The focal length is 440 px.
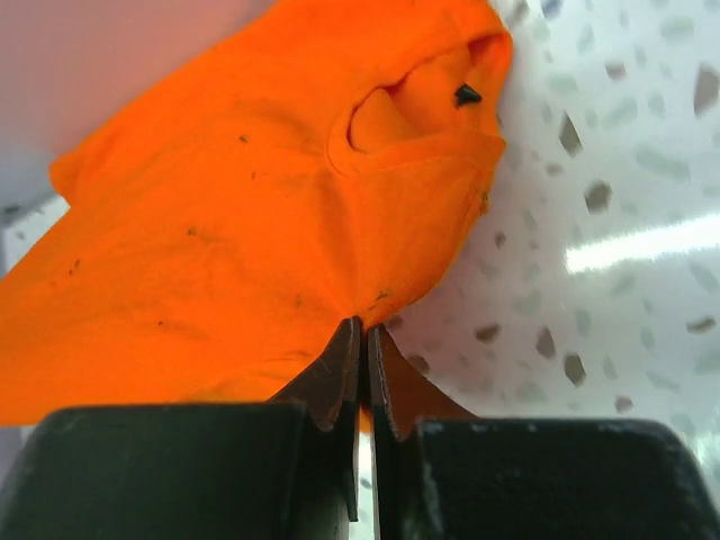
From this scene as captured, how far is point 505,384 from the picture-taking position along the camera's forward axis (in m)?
0.312

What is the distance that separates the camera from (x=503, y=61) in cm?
29.5

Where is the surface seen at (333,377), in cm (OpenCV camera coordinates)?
(-0.7, 2.1, 9.3)

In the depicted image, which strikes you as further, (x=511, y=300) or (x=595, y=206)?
(x=511, y=300)

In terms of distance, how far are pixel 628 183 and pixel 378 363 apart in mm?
247

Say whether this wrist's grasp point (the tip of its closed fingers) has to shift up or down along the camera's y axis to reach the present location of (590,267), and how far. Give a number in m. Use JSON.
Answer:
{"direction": "up", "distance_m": 0.024}

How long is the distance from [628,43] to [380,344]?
27.7cm

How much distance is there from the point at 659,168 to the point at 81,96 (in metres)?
0.531

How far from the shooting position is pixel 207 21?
0.391 meters

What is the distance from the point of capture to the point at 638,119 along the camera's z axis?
271mm

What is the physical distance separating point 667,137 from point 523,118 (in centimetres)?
8.8

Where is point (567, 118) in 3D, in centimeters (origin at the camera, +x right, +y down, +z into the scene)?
(13.2, -10.5, 29.1)

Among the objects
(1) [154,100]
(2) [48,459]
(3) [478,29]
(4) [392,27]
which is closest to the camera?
(2) [48,459]

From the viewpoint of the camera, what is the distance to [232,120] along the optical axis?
1.240 feet

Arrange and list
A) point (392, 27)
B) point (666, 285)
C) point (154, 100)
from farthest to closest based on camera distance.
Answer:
point (154, 100) → point (392, 27) → point (666, 285)

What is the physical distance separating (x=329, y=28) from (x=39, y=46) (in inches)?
10.36

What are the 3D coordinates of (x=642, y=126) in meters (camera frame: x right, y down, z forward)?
(0.169, -0.093, 0.270)

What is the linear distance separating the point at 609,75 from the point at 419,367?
23.9 centimetres

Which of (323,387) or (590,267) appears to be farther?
(590,267)

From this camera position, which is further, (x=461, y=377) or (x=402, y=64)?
(x=461, y=377)

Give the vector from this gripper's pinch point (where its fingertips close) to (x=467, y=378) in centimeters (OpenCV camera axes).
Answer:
(7.4, 5.7, 17.7)

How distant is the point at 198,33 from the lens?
1.321 ft

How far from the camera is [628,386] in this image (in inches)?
10.80

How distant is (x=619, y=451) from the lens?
31 mm

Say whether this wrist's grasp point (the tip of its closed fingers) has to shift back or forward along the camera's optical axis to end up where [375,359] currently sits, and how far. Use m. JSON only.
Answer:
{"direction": "back", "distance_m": 0.042}

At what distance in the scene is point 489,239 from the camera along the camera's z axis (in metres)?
0.318

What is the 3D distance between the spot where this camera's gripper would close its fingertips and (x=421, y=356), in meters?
0.204
